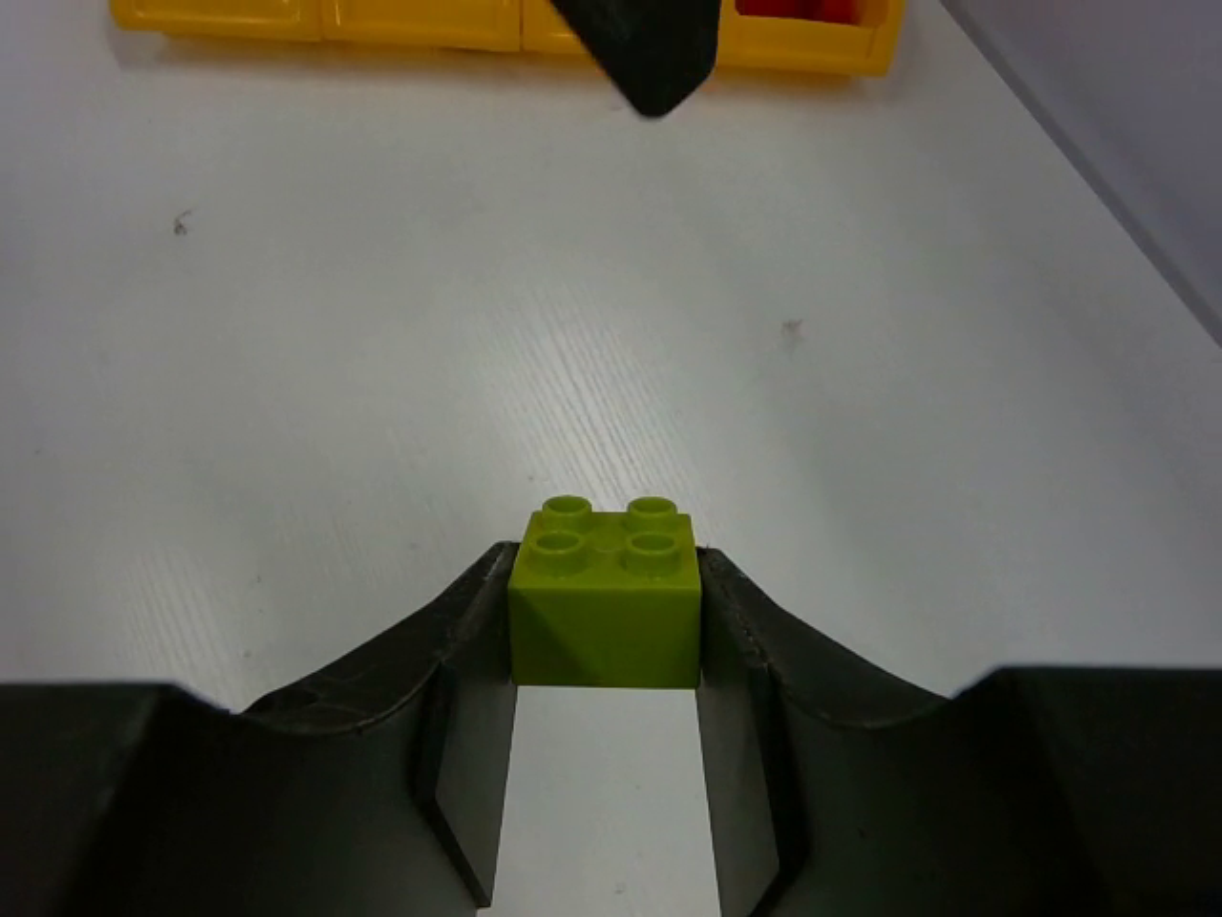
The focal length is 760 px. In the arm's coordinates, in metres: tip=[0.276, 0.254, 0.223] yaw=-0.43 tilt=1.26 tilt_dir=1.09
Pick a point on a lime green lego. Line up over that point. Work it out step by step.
Lime green lego: at (604, 583)
Spot straight below the gripper: (604, 560)
Error right in the image: about -0.003 m
Error up in the image: about -0.010 m
Image right, in the arm's axes = (cos(yaw), sin(yaw)) = (cos(-0.43), sin(-0.43)) = (0.909, -0.417)
Image up, in the arm's axes = (-sin(yaw), cos(yaw)) = (0.417, 0.909)
Move = error right * image right + error up * image up = -0.003 * (0.909, -0.417) + (-0.010) * (0.417, 0.909) = (-0.007, -0.008) m
Goal = tip + move = (0.276, 0.254) + (-0.007, -0.008) = (0.269, 0.246) m
Length of the move = sqrt((-0.007)^2 + (-0.008)^2) = 0.011 m
Lined up before moving (within 0.02 m)? 0.011 < 0.02, so yes
